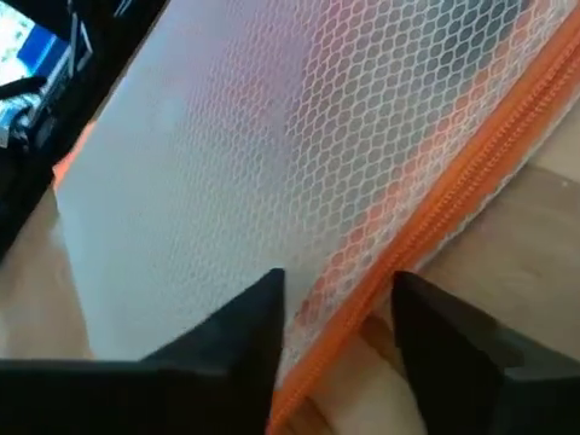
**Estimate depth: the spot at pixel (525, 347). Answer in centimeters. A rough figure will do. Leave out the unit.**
6

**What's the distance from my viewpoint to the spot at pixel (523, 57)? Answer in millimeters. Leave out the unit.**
100

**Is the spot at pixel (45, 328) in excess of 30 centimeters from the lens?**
No.

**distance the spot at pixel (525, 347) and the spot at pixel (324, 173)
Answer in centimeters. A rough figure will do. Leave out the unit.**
8

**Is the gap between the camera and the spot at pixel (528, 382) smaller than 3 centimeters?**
No.

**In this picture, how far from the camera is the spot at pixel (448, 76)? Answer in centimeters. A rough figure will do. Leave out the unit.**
11

